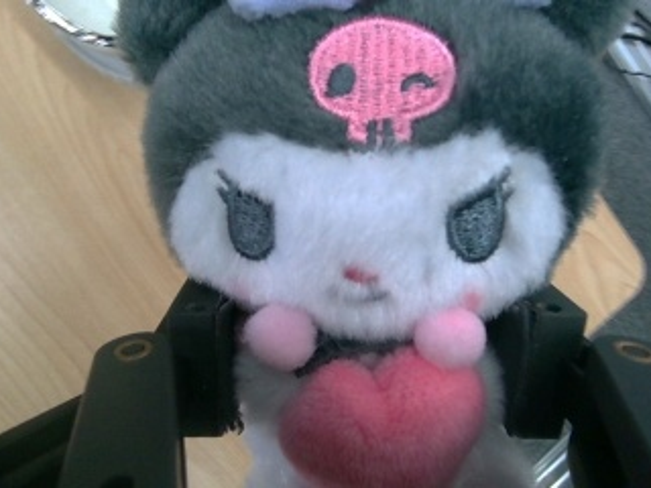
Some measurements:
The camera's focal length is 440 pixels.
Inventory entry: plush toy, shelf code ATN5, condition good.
**is the plush toy near [357, 204] closer than 1.5 in to the camera
Yes or no?**
No.

**For this image, determine the depth of pixel [220, 377]. Answer in inches.**
3 in.

**Taking pixel [218, 145] as the reference, how far behind it is pixel [645, 139] in depth, in inches?**
36 in.

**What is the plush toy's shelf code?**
The plush toy's shelf code is ATN5.

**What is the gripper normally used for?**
It is used for grasping and holding objects.

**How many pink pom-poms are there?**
Two pom-poms.

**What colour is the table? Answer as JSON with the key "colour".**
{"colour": "light brown"}

**How far away does pixel [566, 232] sit from the point where this was shot, in inches?**
3 in.

